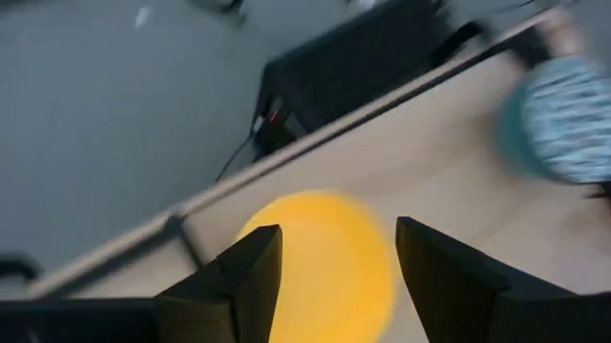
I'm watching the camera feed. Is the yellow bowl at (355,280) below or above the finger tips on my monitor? below
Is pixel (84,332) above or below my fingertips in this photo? below
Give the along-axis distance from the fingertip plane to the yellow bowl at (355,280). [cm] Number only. 10.4
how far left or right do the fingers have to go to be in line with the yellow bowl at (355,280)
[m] right: 0.027
